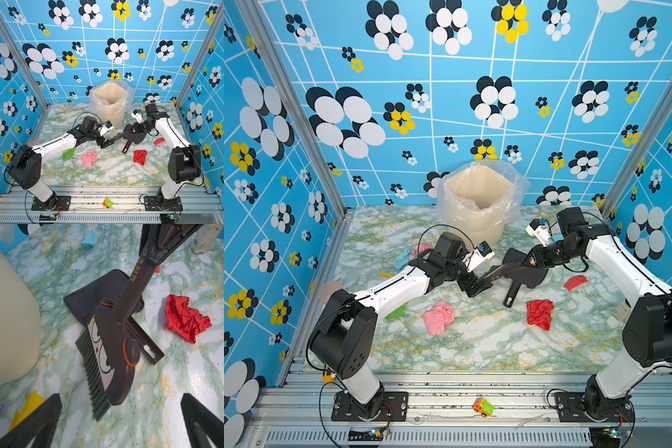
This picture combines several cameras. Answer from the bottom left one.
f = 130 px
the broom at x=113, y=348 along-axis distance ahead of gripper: 6.3 centimeters
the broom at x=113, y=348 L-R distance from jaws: left: 0.6 centimeters
